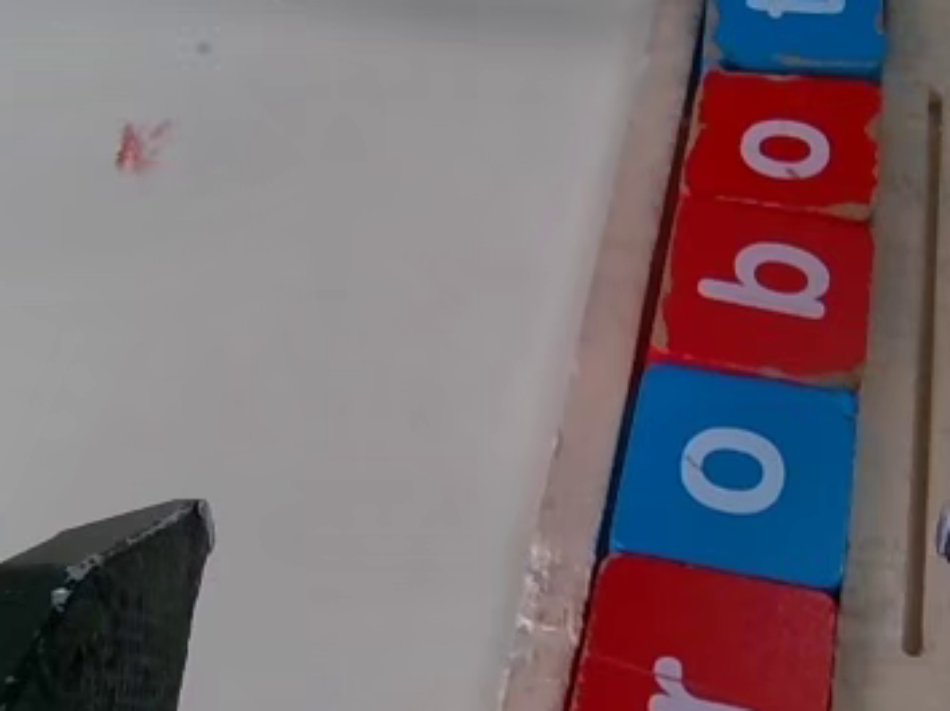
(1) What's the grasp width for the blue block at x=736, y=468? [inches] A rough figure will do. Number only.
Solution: 1
